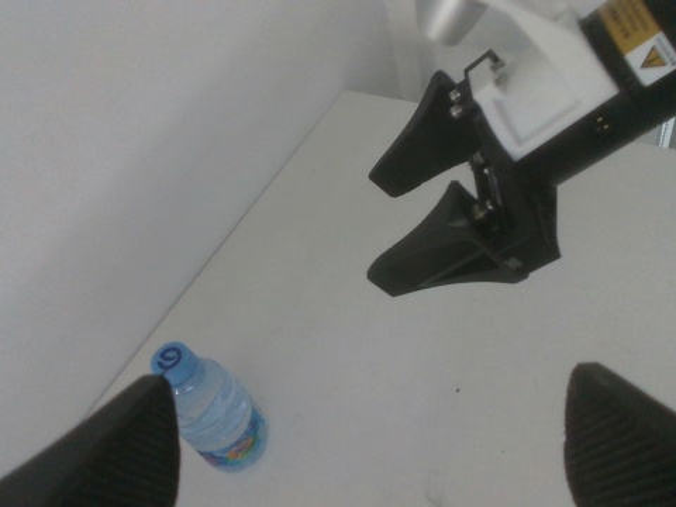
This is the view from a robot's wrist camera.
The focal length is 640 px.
Can you tell how far point column 93, row 378 is from the camera? A rough figure will do.
around 67 cm
Tell me the distance from the viewpoint to the bottle at column 211, row 420. A rough figure will do.
around 51 cm
Tell me the distance between point column 621, row 328 and point column 207, row 121. A rough figure will do.
around 47 cm
Tell me the distance from the viewpoint to point column 621, row 328. A rough figure will do.
around 59 cm
For this photo, is point column 133, row 178 or point column 517, row 179 closer to the camera?
point column 517, row 179
I want to know how far point column 207, row 121 is from the camera. A rough figure will do.
around 70 cm
What's the depth of point column 275, row 227 in this frame? A rough figure will do.
around 79 cm
